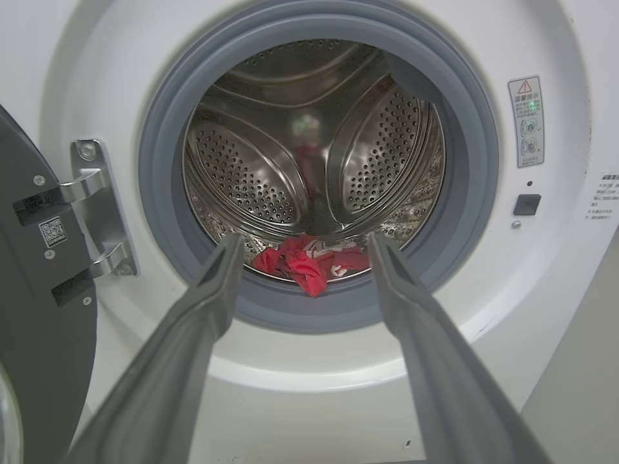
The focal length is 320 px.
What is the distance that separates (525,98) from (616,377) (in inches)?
30.05

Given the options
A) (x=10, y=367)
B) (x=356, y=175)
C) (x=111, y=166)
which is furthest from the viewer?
(x=356, y=175)

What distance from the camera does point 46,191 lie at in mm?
240

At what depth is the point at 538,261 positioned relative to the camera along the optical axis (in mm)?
332

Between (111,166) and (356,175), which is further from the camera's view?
(356,175)

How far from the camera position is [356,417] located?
44.8 centimetres

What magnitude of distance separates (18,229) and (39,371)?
11.5 centimetres

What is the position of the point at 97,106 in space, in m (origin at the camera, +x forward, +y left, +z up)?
(0.259, 0.175, 0.104)

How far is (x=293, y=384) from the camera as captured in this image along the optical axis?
41.4cm

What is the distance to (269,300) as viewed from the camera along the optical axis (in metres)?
0.389

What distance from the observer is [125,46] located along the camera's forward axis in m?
0.238

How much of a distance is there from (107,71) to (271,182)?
0.461 m

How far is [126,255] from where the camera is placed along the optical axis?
12.70 inches

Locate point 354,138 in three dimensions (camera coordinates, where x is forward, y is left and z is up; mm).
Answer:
(657, -94, 193)

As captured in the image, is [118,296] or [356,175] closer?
[118,296]

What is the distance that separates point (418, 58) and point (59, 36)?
26.5 cm

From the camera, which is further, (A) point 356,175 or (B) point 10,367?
(A) point 356,175

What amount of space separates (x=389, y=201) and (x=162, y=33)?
564 mm

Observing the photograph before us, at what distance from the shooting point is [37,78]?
23.1cm

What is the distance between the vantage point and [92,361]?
0.292 meters

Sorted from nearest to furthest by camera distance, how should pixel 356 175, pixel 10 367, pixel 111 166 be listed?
pixel 10 367 → pixel 111 166 → pixel 356 175

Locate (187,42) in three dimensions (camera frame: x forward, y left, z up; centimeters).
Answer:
(24.0, 9.4, 14.5)

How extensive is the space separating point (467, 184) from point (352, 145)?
15.26 inches
